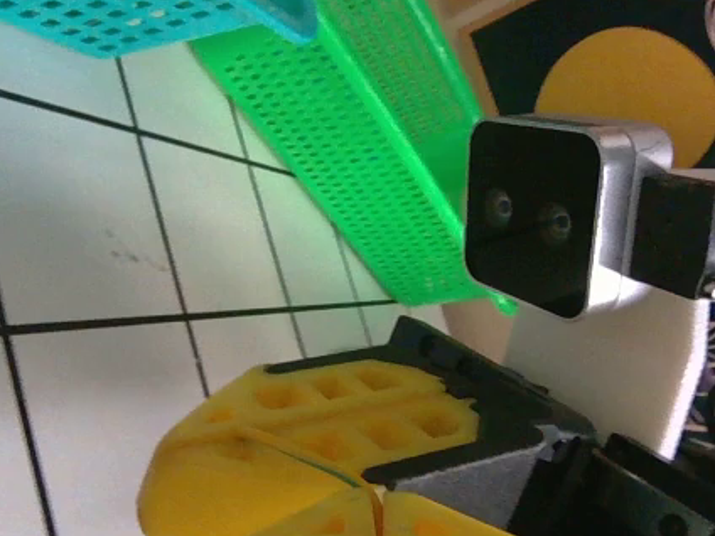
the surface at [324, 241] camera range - 19.4 inches.
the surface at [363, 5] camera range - 23.6 inches.
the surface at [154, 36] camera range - 12.0 inches.
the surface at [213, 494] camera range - 4.3 inches.
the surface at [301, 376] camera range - 5.6 inches.
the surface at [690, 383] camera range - 5.7 inches.
